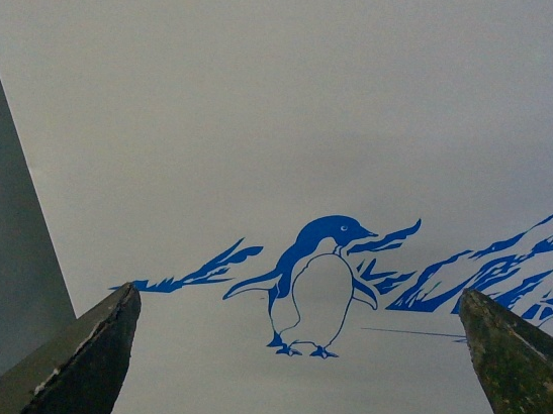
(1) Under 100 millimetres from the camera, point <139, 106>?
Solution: Nope
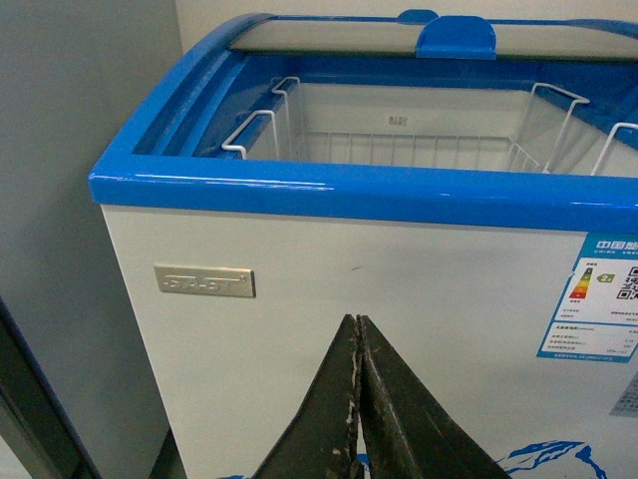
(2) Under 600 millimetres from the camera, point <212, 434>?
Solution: Yep
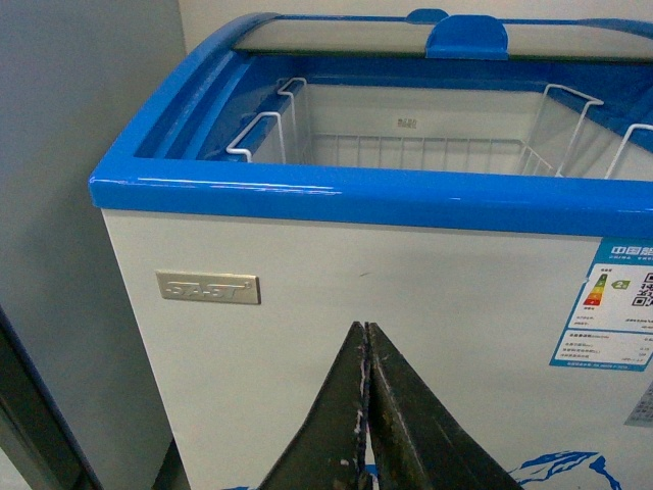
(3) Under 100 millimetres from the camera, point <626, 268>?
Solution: Nope
